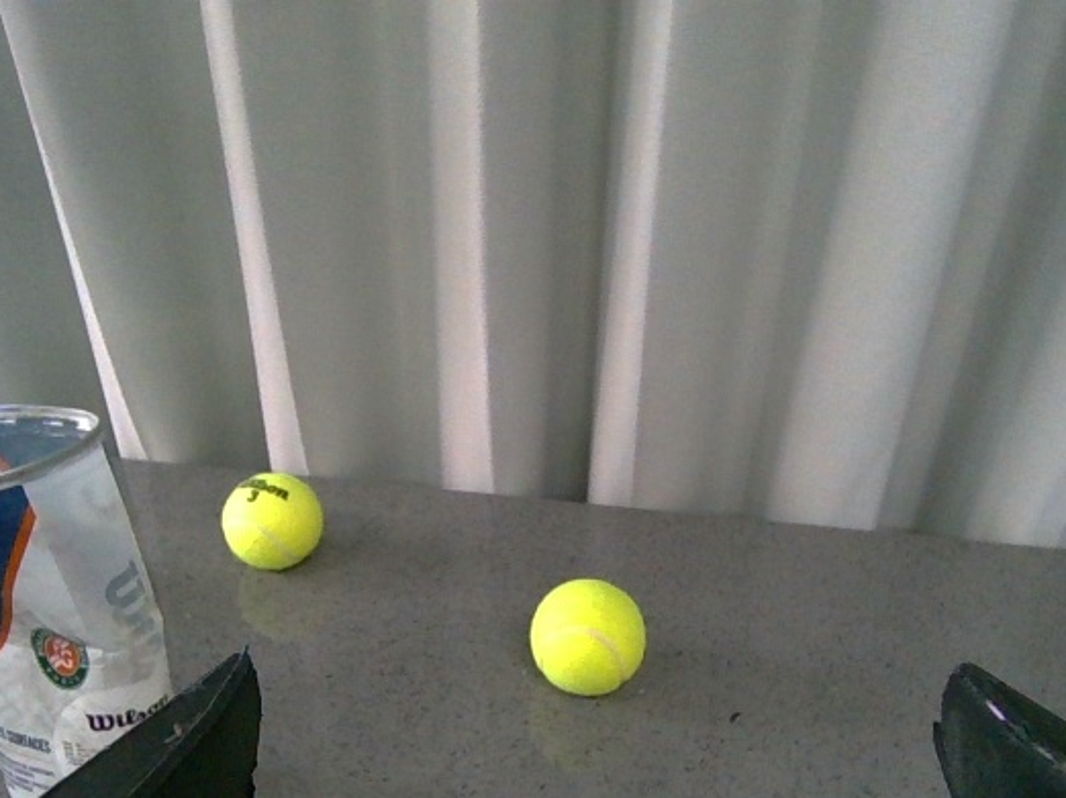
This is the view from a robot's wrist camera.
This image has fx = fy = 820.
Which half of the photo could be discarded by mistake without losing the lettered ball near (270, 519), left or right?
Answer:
right
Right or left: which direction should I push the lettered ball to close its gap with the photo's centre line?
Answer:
right
